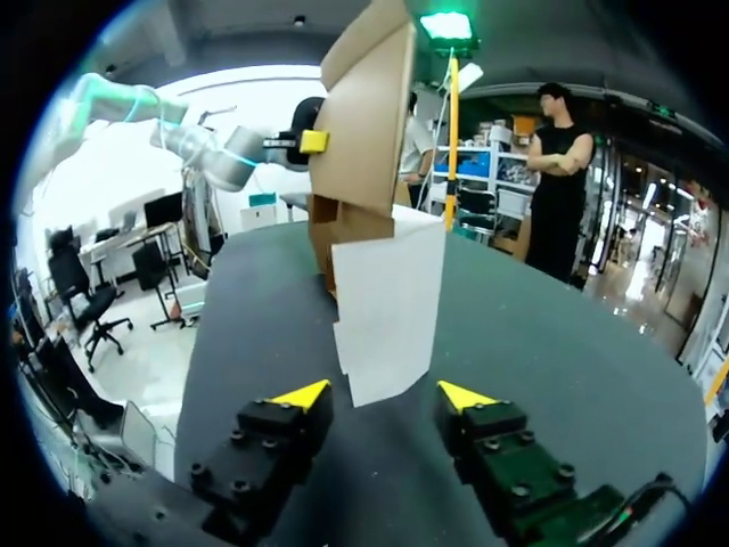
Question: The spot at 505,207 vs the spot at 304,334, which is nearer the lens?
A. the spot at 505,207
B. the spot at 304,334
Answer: B

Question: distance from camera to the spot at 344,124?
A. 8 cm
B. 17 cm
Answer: B

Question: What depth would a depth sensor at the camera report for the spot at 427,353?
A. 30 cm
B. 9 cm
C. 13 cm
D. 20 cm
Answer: D

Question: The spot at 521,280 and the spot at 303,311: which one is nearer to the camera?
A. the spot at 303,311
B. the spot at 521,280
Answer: A

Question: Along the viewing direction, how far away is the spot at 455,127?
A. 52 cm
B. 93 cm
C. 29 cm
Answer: B

